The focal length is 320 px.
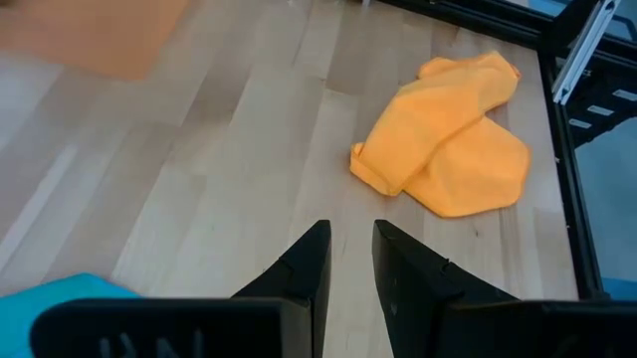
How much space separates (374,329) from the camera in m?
0.30

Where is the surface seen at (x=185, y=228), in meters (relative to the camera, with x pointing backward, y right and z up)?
(-0.302, -0.127, -0.044)

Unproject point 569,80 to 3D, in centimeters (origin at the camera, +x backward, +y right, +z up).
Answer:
(-46.9, 36.6, 15.0)

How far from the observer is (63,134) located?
12.48 inches

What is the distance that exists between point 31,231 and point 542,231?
20.67 inches

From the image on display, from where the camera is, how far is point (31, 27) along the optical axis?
14.15 inches

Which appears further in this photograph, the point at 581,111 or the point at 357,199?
the point at 581,111

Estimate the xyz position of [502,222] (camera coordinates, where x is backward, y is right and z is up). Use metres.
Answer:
(-0.374, 0.211, -0.047)

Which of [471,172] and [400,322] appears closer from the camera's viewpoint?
[400,322]

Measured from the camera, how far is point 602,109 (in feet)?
1.91

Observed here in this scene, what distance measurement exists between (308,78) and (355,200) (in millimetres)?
171

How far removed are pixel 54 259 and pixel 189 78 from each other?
0.740 feet

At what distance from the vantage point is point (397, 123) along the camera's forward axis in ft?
1.18

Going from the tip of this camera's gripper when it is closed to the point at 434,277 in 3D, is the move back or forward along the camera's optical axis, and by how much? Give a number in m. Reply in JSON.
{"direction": "back", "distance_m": 0.044}

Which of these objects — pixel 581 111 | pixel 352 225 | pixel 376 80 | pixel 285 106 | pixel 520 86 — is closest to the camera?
pixel 352 225

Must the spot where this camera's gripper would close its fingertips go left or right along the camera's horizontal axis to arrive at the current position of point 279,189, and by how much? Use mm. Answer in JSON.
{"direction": "left", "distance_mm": 54}

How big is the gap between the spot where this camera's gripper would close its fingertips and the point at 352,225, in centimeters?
22.9

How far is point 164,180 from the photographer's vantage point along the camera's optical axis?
31.8cm

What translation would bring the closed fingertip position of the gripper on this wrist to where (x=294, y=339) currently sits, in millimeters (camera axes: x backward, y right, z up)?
(69, -13, -1)

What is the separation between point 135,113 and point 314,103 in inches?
7.77

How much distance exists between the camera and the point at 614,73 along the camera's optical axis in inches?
20.71

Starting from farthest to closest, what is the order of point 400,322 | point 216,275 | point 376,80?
point 376,80 > point 216,275 > point 400,322

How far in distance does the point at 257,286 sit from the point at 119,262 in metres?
0.28

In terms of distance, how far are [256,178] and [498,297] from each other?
297mm

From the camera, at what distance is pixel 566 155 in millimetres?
437

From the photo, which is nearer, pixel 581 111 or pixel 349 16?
pixel 349 16

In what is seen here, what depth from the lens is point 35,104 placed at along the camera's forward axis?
0.32 m
